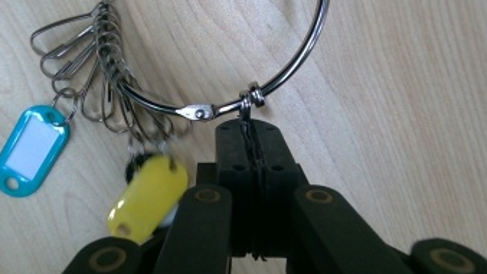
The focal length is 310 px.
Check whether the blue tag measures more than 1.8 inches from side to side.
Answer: no
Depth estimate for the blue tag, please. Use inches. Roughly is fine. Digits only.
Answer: 5
